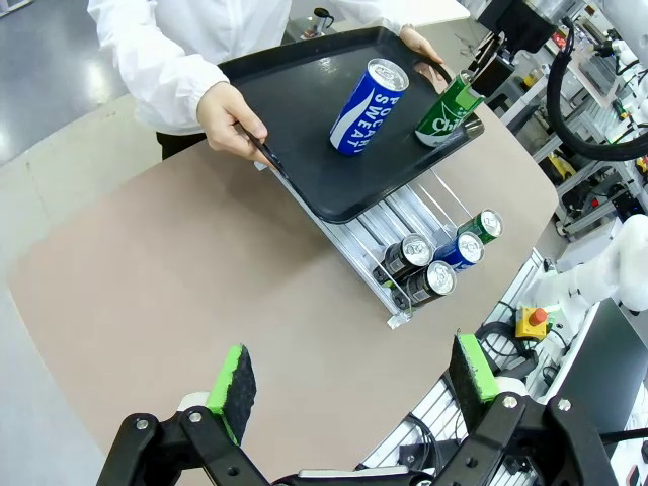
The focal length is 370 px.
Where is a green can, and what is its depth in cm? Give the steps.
Position in the image: (487, 225)
Opposite edges: (473, 217), (489, 241)
Span in pixels = √((489 - 473)² + (241 - 217)²) = 29 px
Real span ≈ 4.8 cm
Depth = focal length · real span / span in pixels = 370 · 4.8 / 29 = 61.2 cm
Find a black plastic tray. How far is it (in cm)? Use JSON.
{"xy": [298, 85], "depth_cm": 53.4}
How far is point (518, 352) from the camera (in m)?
0.830
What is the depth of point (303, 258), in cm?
60.4
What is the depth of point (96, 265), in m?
0.496
